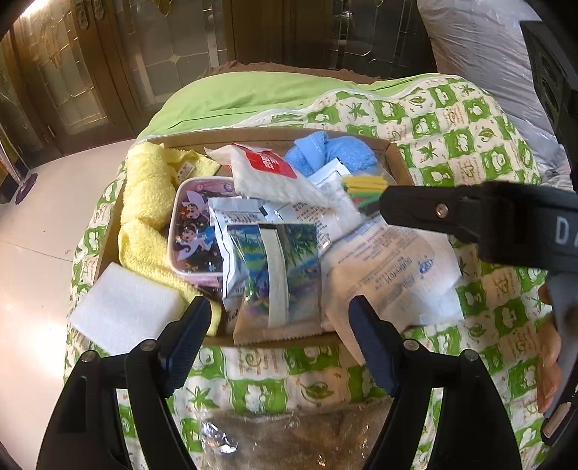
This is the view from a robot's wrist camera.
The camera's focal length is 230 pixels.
What distance separates the spot at pixel (x=332, y=405) from the camera? Give it in inches. Tell me briefly.
=> 6.0 inches from the camera.
How much distance separates the camera from the colourful packet at (x=276, y=270)? Give it in inches. Tell me briefly.
=> About 6.3 inches from the camera.
Which object, the open cardboard box at (x=399, y=158) or the yellow towel at (x=146, y=203), has more distance to the camera? Tell me briefly.
=> It's the open cardboard box.
Please report the distance between the lens and the blue towel at (x=339, y=153). Give it in inches. Tell me briefly.
=> Roughly 8.5 inches from the viewpoint.
Is the spot at pixel (x=372, y=148) nearer the camera than the white foam block at (x=124, y=310), or is it the reverse? Tell me briefly.
=> Should be the white foam block at (x=124, y=310).
What is the depth value of the red-labelled white pack at (x=268, y=173)? Give it in inches. Tell me briefly.
=> Estimated at 6.5 inches.
I'd like the distance from the camera to the cartoon lunch box at (x=191, y=225). Give it in inches. Tell me briefly.
=> 7.3 inches or so.
